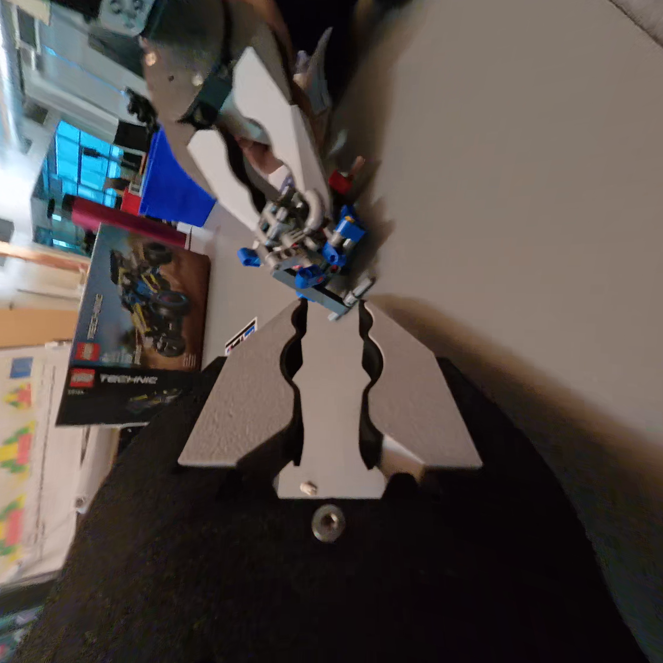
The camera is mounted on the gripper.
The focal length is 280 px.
pixel (288, 28) depth beyond pixel (275, 404): 12 cm.
closer: pixel (253, 518) or pixel (52, 54): Pixel (253, 518).
nearer the camera, pixel (185, 135) or pixel (647, 380): Pixel (647, 380).
pixel (137, 2) z distance from camera: 15 cm.
distance between pixel (52, 54) and pixel (647, 380): 788 cm.
